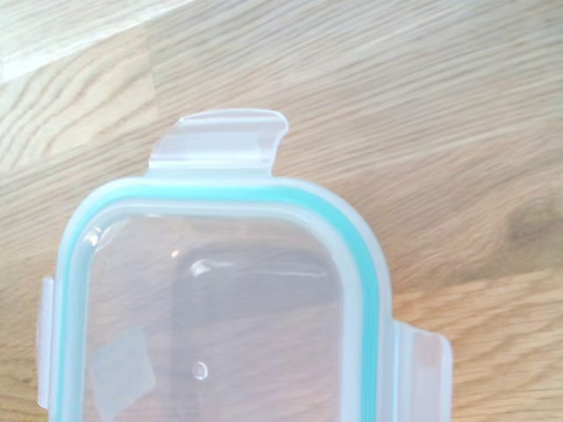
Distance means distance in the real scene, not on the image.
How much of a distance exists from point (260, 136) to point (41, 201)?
0.133m

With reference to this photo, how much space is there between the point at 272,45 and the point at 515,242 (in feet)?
0.437

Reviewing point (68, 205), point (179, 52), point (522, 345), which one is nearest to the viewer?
point (522, 345)

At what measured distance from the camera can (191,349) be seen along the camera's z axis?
9.74 inches

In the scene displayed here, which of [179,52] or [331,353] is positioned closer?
[331,353]

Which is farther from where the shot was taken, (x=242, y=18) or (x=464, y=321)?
(x=242, y=18)

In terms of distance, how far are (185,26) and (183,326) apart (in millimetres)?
144

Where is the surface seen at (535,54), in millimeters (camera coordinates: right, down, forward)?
(91, -60, 197)

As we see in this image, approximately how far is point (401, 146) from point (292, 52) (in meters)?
0.066

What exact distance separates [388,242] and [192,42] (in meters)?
0.135

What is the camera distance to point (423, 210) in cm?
20.9

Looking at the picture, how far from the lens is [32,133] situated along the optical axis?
29.3cm

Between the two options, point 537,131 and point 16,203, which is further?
point 16,203

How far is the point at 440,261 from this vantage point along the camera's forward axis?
0.206 m

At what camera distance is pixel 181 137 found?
10.05 inches

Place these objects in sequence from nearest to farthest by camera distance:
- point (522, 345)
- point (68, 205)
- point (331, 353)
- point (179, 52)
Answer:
point (522, 345)
point (331, 353)
point (179, 52)
point (68, 205)

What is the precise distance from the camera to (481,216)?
0.660ft

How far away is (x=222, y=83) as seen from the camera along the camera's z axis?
24.8 centimetres

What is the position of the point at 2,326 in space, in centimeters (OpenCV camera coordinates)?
(-15.9, 6.2, 29.4)

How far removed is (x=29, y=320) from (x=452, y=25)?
0.836 ft

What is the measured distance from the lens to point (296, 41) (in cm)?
23.5

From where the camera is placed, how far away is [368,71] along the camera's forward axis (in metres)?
0.221

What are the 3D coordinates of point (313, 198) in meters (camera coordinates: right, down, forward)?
(0.011, -0.007, 0.229)
